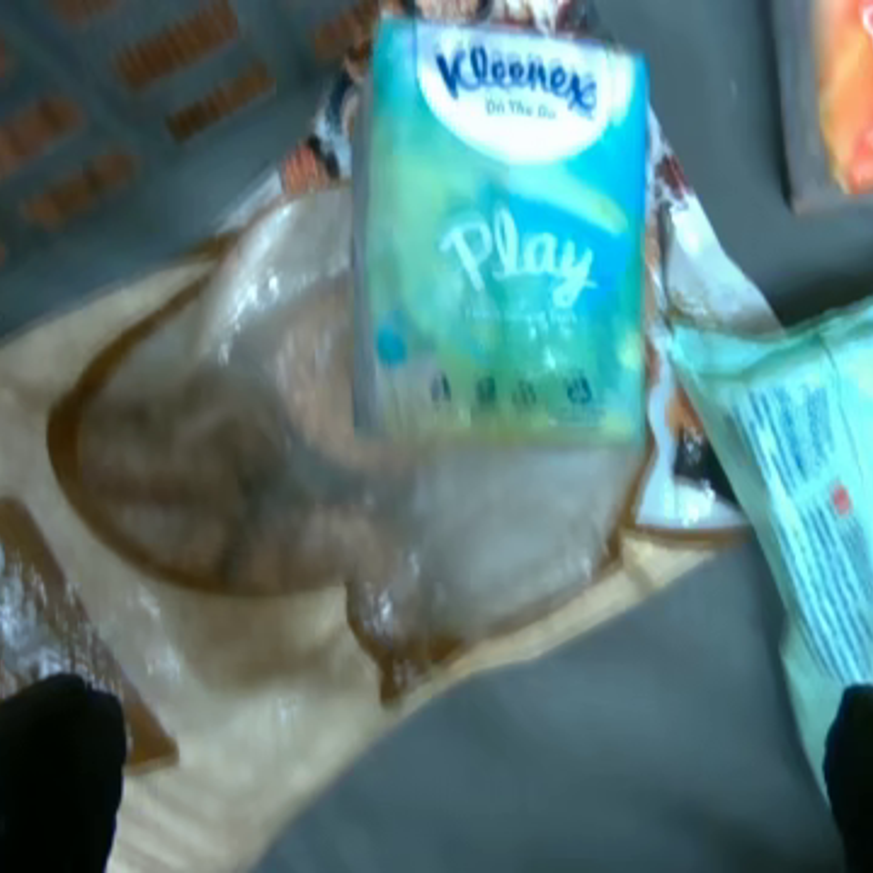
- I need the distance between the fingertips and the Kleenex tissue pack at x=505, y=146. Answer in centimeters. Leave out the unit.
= 9.3
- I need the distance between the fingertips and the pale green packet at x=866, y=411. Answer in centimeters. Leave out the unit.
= 11.9
